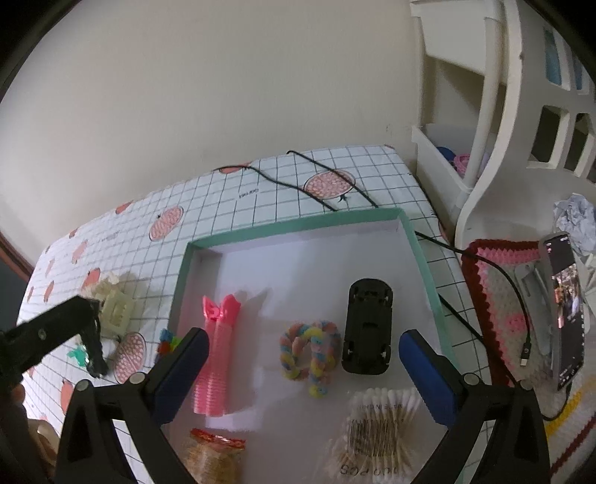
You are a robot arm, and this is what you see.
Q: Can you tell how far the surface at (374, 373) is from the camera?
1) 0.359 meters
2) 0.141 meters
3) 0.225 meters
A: 2
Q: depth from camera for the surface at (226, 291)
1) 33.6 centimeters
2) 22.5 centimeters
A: 2
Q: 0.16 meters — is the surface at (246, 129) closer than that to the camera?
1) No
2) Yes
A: 1
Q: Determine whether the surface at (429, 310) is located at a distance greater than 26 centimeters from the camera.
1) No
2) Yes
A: 1
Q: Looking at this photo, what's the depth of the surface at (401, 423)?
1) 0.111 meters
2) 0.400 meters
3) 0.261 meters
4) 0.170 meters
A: 1
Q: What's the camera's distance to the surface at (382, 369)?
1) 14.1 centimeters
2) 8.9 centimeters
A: 1
